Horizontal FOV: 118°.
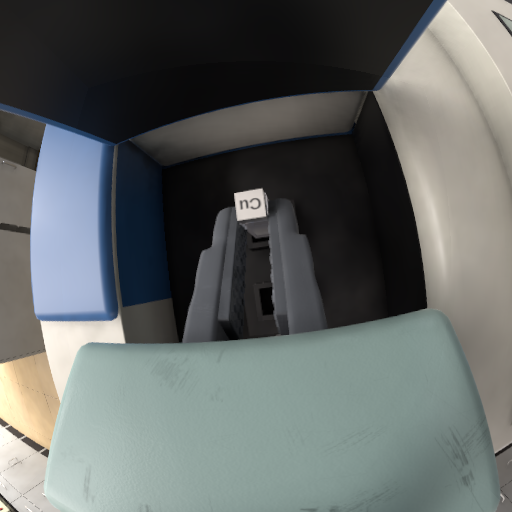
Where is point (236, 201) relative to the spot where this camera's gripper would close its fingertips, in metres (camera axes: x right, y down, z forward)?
(-0.008, 0.011, -0.032)

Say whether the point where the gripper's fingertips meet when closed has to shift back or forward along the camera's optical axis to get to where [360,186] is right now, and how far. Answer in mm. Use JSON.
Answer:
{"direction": "forward", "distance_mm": 36}

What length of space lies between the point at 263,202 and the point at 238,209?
0.010 m

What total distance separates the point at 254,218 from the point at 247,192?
0.44 inches

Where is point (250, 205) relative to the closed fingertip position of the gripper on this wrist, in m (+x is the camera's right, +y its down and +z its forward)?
(-0.002, 0.012, -0.033)

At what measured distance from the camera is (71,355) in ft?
0.407

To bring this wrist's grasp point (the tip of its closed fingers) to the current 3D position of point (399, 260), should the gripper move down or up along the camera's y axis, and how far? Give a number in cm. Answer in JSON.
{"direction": "down", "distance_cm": 3.5}

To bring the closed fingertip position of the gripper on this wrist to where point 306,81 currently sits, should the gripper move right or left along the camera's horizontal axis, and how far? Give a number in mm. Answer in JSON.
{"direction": "right", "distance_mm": 22}

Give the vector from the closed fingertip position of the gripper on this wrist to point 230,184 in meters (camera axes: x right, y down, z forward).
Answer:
(-0.020, -0.021, 0.051)

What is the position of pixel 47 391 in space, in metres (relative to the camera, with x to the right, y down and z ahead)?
(-1.626, 1.057, 1.240)

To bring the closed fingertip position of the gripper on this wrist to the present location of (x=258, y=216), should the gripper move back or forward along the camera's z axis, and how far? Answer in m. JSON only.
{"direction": "back", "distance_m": 0.034}

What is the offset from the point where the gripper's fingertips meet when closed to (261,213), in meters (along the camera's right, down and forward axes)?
(0.002, 0.016, -0.034)

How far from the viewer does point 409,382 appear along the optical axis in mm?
30

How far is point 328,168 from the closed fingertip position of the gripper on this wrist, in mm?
75

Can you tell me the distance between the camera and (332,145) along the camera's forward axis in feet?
0.565

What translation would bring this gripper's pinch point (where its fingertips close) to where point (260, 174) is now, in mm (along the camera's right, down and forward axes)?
(3, -28, 48)

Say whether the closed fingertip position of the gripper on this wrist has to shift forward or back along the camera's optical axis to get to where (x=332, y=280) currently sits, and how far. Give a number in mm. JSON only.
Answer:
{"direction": "forward", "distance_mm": 35}

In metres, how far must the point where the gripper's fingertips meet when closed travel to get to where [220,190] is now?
0.060

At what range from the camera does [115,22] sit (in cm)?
3.6

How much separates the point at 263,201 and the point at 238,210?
0.035ft
